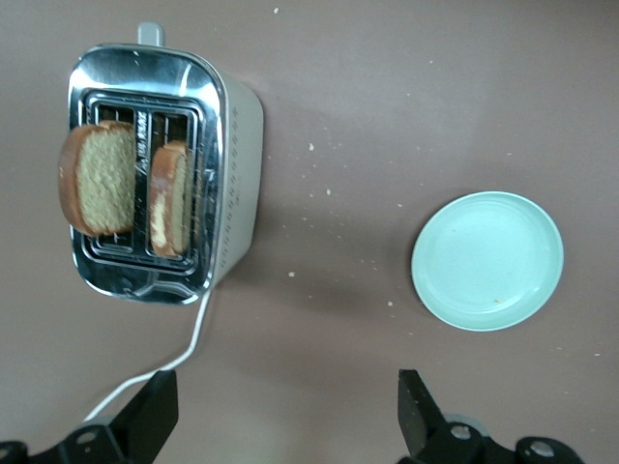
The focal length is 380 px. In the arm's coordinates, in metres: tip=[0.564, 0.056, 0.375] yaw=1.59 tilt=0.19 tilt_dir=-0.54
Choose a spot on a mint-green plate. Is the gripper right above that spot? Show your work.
Mint-green plate: at (486, 259)
Where the gripper would land: (331, 214)
Gap right in the image ≈ 0.214 m
Gap up in the image ≈ -0.064 m
Image right, in the arm's axes = (cos(yaw), sin(yaw)) = (cos(1.59), sin(1.59)) = (-0.019, 1.000)
Image up, in the arm's axes = (-sin(yaw), cos(yaw)) = (-1.000, -0.019)
Move = gap right · image right + gap up · image up = 0.214 · (-0.019, 1.000) + (-0.064) · (-1.000, -0.019) = (0.060, 0.215) m
Target = tip + move = (0.564, 0.056) + (0.060, 0.215) = (0.624, 0.271) m
Distance to move = √(0.060² + 0.215²) = 0.223 m
Lined up (within 0.02 m)? 0.223 ≥ 0.02, so no
